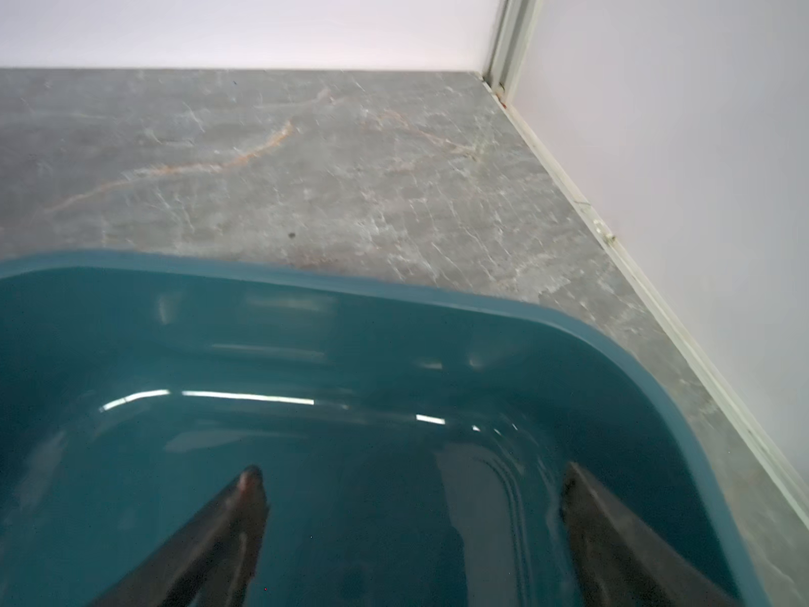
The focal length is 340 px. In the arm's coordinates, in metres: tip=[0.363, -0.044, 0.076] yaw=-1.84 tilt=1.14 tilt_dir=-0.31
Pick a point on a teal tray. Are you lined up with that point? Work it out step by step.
Teal tray: pixel (120, 376)
Where the gripper would land, going straight down: (399, 522)
Gap right in the image ≈ -0.128 m
Gap up in the image ≈ 0.046 m
Image right, in the arm's axes = (cos(yaw), sin(yaw)) = (cos(-1.84), sin(-1.84)) = (-0.266, -0.964)
Image up, in the arm's axes = (-sin(yaw), cos(yaw)) = (0.964, -0.266)
Move = gap right · image right + gap up · image up = -0.128 · (-0.266, -0.964) + 0.046 · (0.964, -0.266) = (0.078, 0.111) m
Target = tip + move = (0.363, -0.044) + (0.078, 0.111) = (0.441, 0.067) m
Distance to move = √(0.078² + 0.111²) = 0.136 m
Lined up (within 0.02 m)? 0.136 ≥ 0.02, so no
